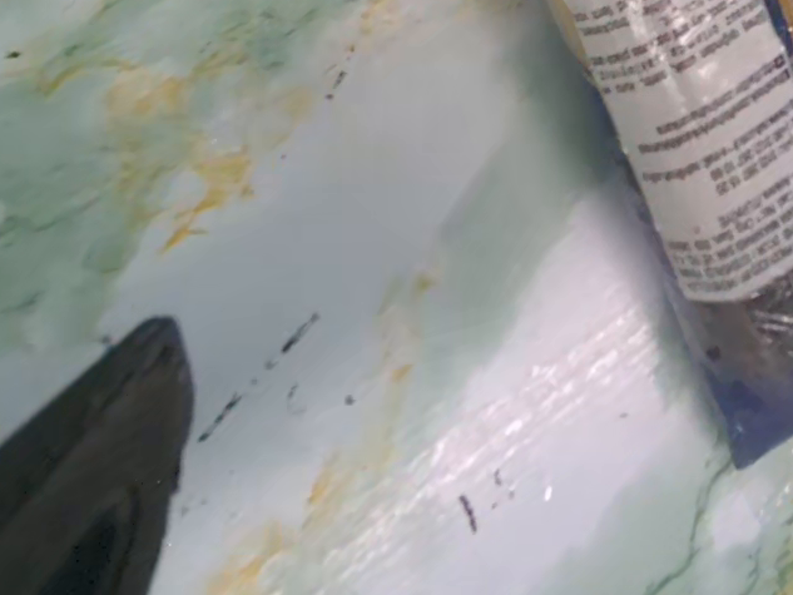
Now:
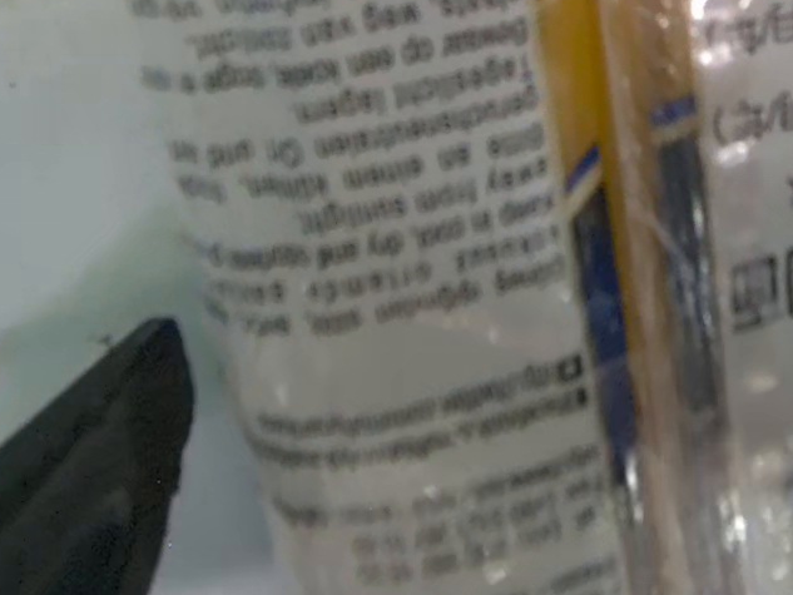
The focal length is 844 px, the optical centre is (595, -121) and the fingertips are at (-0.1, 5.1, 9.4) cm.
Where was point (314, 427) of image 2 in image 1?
[684, 120]
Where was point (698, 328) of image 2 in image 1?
out of view
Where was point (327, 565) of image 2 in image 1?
[702, 191]
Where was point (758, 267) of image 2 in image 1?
out of view
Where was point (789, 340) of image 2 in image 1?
out of view
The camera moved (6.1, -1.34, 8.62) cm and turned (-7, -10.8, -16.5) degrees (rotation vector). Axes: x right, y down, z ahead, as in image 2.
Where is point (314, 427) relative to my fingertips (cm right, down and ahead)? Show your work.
Same point in image 1: (684, 120)
Lens distortion: small
With the camera's turn undone = (684, 120) rotated by (7, 10.8, 16.5) degrees = (784, 56)
Parallax in x = 784 - 314 = 470 px
Pixels from centre = 784 - 595 = 189 px
Depth = (focal length × move right - pixels from centre × move ahead) / parallax = (844 × 6.1 - 189 × 8.62) / 470 = (5148.4 - 1629.18) / 470 = 3519.22 / 470 = 7.5 cm
Right of the camera ≈ -2.5 cm
Down from the camera ≈ 4.6 cm
Offset = (right, down, depth) - fingertips = (-2.5, 4.6, 7.5) - (-0.1, 5.1, 9.4) = (-2.4, -0.5, -1.9) cm
Between the fingers? maybe
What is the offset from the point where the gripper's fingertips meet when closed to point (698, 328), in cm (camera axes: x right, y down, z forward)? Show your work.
Same point in image 1: out of view, so can't triangulate
Depth ≈ 7.7 cm
Right of the camera ≈ 0.9 cm
Down from the camera ≈ 3.8 cm
Offset = (right, down, depth) - fingertips = (0.9, 3.8, 7.7) - (-0.1, 5.1, 9.4) = (1.0, -1.3, -1.7) cm
Between the fingers? no
